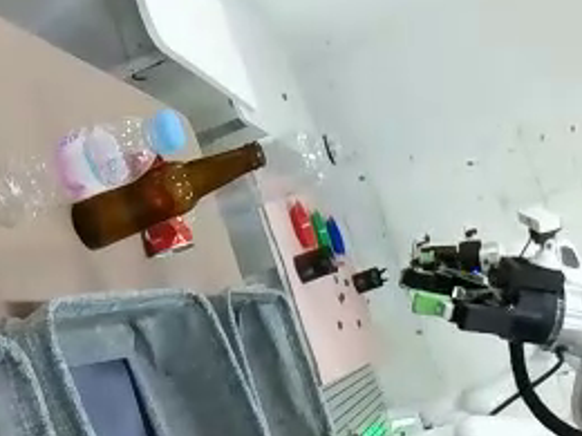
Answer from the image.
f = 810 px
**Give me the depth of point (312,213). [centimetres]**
approximately 256.8 cm

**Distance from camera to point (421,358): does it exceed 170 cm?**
yes

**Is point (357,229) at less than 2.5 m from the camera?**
no

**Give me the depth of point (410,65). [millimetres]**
approximately 3725 mm

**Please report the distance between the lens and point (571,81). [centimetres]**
approximately 353.2 cm

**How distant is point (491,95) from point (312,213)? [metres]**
approximately 1.461 m

